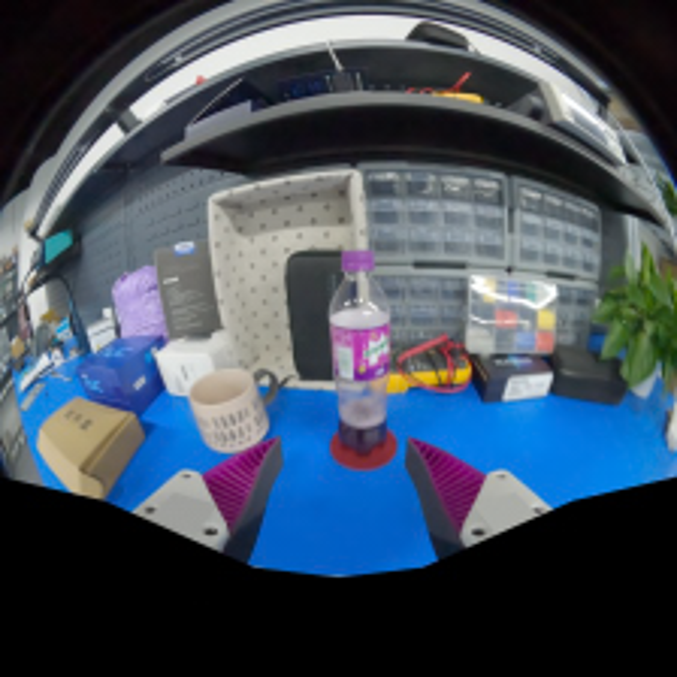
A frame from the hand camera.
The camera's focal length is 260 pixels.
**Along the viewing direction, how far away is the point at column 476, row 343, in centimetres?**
41.3 cm.

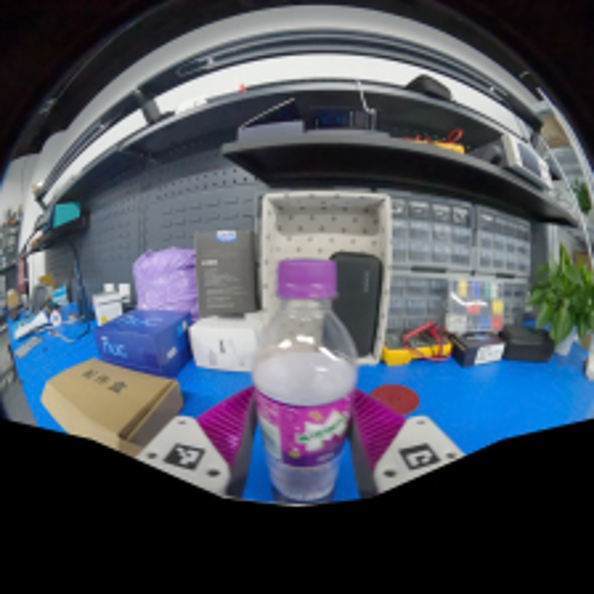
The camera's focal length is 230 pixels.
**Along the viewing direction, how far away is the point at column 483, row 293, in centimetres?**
43.6 cm.

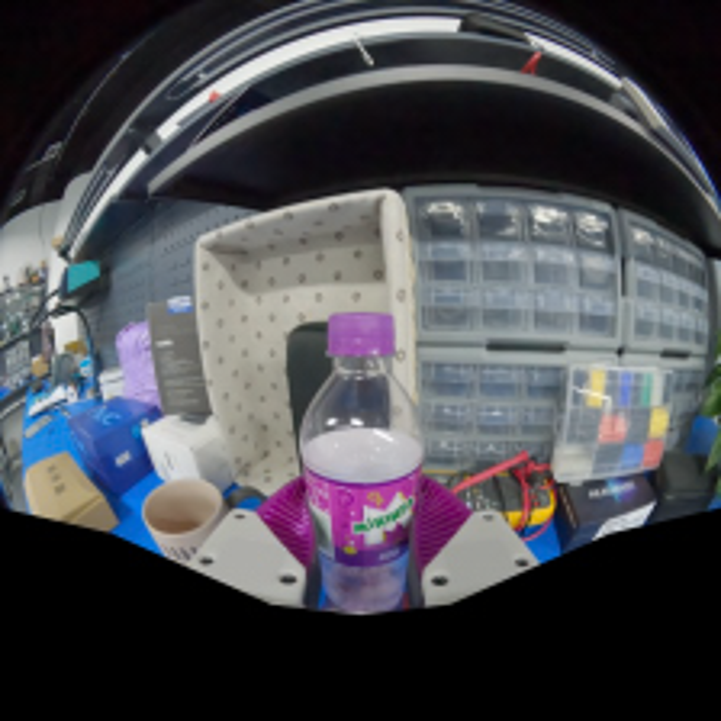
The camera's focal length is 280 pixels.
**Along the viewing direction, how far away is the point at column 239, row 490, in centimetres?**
25.2 cm.

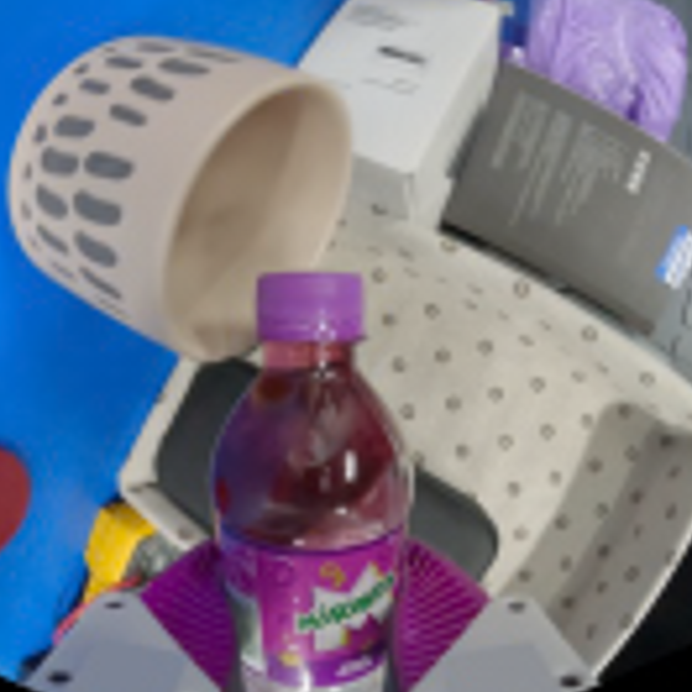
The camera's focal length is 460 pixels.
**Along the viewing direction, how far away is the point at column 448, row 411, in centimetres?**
31.7 cm.

